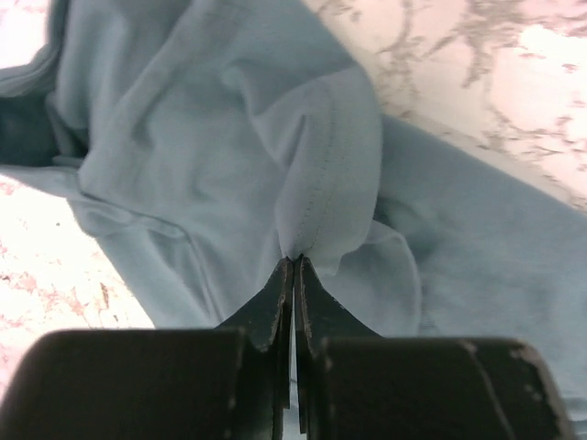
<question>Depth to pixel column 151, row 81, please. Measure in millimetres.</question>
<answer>Looks like 163 millimetres.</answer>
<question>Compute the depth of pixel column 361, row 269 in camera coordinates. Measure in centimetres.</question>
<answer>Around 17.1 centimetres.</answer>
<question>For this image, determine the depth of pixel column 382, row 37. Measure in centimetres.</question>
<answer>Depth: 15.2 centimetres.</answer>
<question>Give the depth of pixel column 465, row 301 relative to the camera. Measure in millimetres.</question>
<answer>Pixel column 465, row 301 sits about 152 millimetres away.</answer>
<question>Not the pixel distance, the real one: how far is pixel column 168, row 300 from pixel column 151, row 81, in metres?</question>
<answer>That's roughly 0.129 metres.</answer>
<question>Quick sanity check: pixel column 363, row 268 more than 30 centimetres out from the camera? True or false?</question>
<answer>false</answer>
